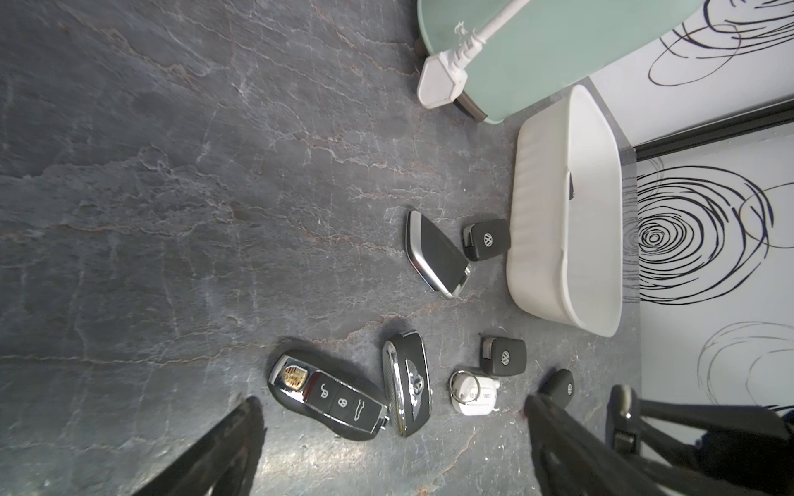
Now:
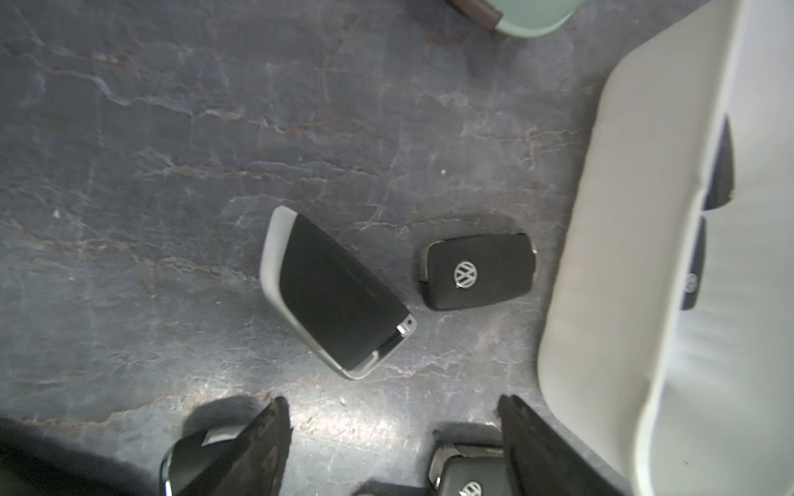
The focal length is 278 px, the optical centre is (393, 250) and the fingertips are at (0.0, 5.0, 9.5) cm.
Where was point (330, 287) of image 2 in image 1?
[439, 250]
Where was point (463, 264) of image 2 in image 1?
[486, 234]
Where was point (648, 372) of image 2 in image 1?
[561, 245]
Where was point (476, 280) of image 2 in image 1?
[492, 242]
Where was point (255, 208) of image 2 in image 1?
[396, 213]
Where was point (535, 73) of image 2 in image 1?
[491, 138]
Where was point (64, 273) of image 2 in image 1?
[324, 253]
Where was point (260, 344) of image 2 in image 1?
[405, 288]
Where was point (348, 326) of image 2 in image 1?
[448, 270]
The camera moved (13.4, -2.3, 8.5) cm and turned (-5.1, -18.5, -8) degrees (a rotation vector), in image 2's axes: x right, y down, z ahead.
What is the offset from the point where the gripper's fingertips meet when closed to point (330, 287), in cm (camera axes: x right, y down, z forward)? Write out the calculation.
In image 1: (439, 250)
Lens distortion: small
Corrected for the turn = (439, 250) rotated by (5.1, 18.5, 8) degrees = (542, 238)
Parallax in x = 542 - 330 = 212 px
Pixels from centre = 542 - 393 = 149 px
Depth = (focal length · move right - pixels from centre · move ahead) / parallax = (278 · 13.4 - 149 · 8.5) / 212 = (3725.2 - 1266.5) / 212 = 2458.7 / 212 = 11.6 cm
Right of the camera ≈ -2.7 cm
Down from the camera ≈ 1.4 cm
Offset = (right, down, depth) - fingertips = (-2.7, 1.4, 11.6) - (0.0, 5.0, 9.5) = (-2.7, -3.6, 2.1) cm
Between the fingers? no
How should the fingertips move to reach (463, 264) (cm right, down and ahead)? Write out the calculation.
In image 1: (486, 234)
Lens distortion: small
Corrected for the turn = (486, 234) rotated by (5.1, 18.5, 8) degrees = (607, 226)
Parallax in x = 607 - 463 = 144 px
Pixels from centre = 607 - 393 = 214 px
Depth = (focal length · move right - pixels from centre · move ahead) / parallax = (278 · 13.4 - 214 · 8.5) / 144 = (3725.2 - 1819) / 144 = 1906.2 / 144 = 13.2 cm
Right of the camera = (x - centre x) · depth / focal length = (463 - 393) · 13.2 / 278 = 3.3 cm
Down from the camera = (y - centre y) · depth / focal length = (264 - 250) · 13.2 / 278 = 0.7 cm
Offset = (right, down, depth) - fingertips = (3.3, 0.7, 13.2) - (0.0, 5.0, 9.5) = (3.3, -4.3, 3.7) cm
Between the fingers? no
